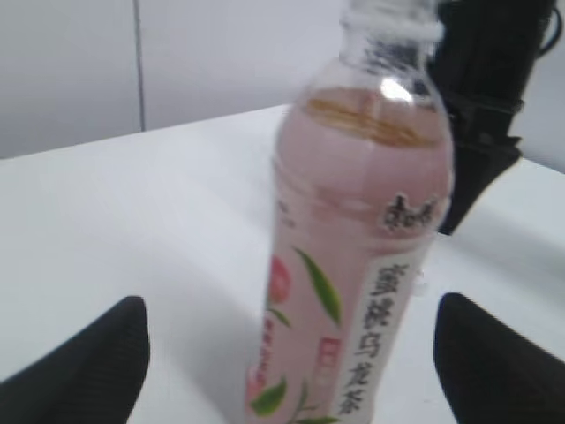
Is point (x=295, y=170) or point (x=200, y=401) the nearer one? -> Point (x=295, y=170).
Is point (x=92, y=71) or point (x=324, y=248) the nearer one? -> Point (x=324, y=248).
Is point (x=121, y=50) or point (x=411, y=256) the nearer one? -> Point (x=411, y=256).
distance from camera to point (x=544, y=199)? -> 0.527 m.
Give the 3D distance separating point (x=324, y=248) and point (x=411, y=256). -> 0.029 m.
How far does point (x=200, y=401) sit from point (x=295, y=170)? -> 0.157 m.
